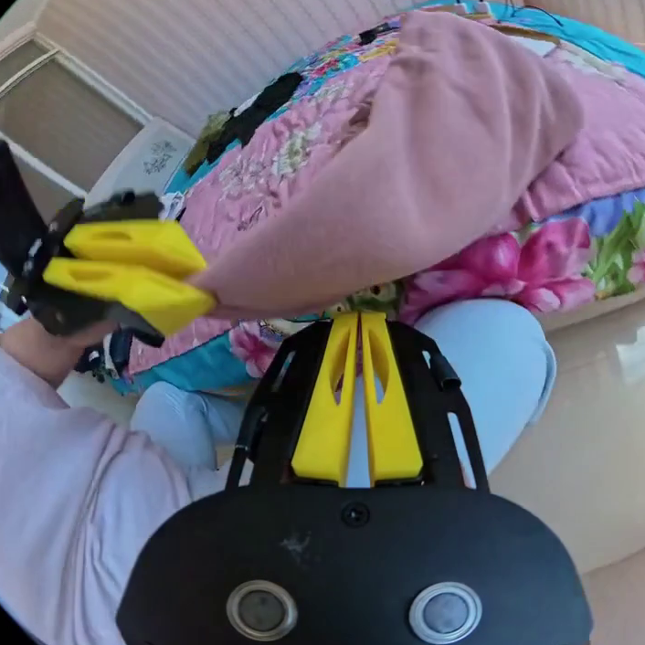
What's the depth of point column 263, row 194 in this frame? 57 cm
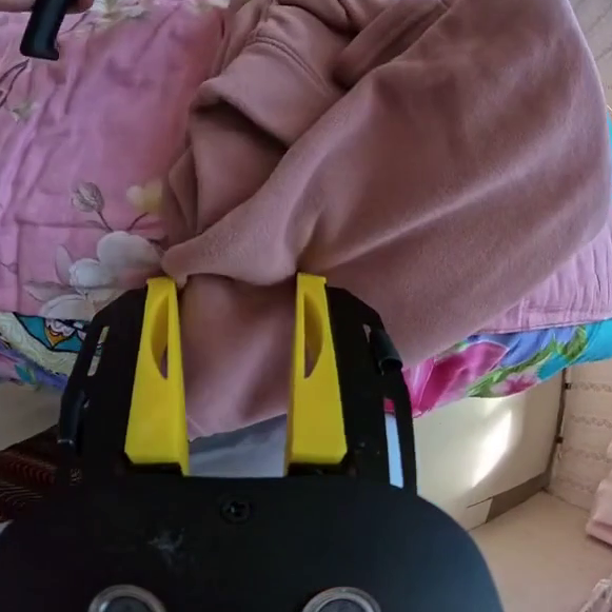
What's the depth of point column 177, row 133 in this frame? 19 cm
